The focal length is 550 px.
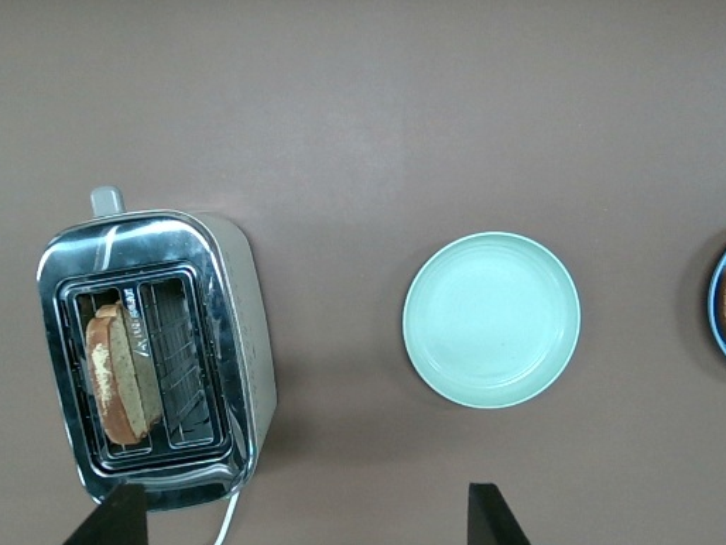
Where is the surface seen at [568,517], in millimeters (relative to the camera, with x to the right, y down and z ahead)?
(247, 295, 656)

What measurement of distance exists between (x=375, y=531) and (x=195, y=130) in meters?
0.508

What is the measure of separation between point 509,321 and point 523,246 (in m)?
0.086

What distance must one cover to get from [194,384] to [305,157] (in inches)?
10.95

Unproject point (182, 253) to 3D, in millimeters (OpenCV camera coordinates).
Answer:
(-142, -15, 427)

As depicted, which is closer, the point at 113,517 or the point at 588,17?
the point at 113,517

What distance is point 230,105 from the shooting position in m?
0.597

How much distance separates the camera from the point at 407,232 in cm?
61.8

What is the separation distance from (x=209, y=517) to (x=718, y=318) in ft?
2.075

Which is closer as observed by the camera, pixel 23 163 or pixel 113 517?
pixel 113 517

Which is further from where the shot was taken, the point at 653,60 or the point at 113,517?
the point at 653,60

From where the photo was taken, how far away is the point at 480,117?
612 mm

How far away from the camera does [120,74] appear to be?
58.8 centimetres

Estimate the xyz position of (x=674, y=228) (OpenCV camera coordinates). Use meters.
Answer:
(0.354, -0.050, 0.634)

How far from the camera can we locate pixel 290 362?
2.044ft

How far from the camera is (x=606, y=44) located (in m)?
0.613

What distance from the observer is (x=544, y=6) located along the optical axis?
1.990 feet

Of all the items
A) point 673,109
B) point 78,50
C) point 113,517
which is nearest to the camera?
point 113,517

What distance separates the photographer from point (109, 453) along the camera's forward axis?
435 mm

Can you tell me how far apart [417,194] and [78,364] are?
38.0cm

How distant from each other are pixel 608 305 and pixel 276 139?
422mm

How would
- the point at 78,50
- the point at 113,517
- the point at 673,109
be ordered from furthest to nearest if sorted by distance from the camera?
the point at 673,109
the point at 78,50
the point at 113,517

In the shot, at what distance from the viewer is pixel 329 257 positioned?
0.616 meters
